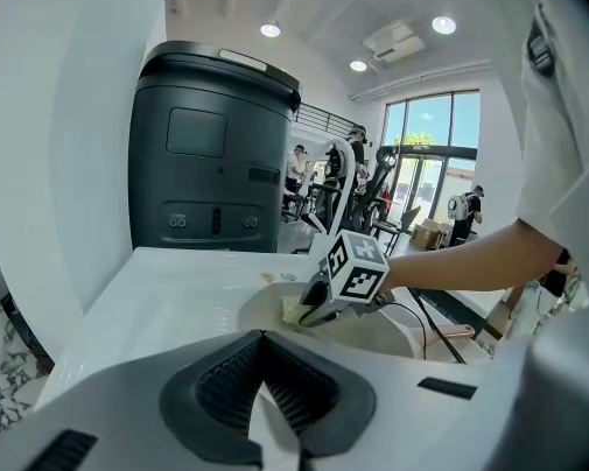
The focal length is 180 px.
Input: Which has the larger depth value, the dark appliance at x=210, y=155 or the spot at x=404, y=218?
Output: the spot at x=404, y=218
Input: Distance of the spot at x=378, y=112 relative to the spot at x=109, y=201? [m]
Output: 6.730 meters
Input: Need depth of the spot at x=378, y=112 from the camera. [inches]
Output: 191.0 inches
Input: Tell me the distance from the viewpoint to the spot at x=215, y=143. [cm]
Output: 41.1 centimeters
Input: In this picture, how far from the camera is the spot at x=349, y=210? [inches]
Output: 54.5 inches
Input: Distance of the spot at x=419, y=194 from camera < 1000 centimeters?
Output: yep
